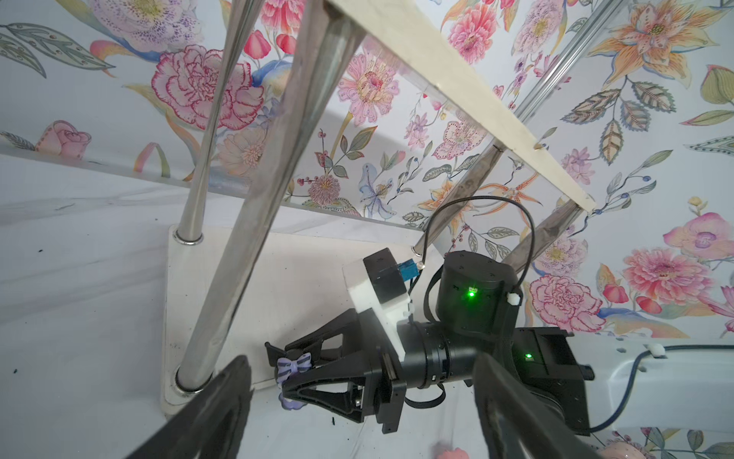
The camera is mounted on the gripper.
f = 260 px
<question>Report the depth value at the spot at pixel <378, 218>. Report lengths in mm. No need to be exact.</question>
<answer>844 mm.</answer>
<question>Does the spot at pixel <432, 334> or the spot at pixel <265, 204> sit farther from the camera?</question>
<answer>The spot at pixel <432, 334>.</answer>
<question>Tell me which of the spot at pixel <417, 146> and the spot at pixel <221, 318> is more distant from the lens.</question>
<answer>The spot at pixel <417, 146>.</answer>
